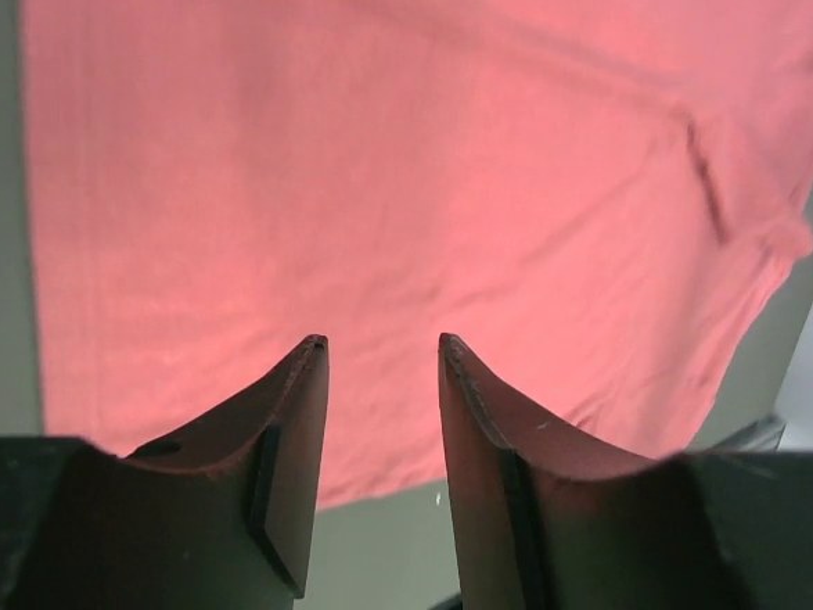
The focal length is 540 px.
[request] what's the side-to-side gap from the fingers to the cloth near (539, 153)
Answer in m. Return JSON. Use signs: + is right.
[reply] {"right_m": 0.092}
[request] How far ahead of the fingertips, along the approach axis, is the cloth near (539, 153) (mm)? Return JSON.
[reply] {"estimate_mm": 179}
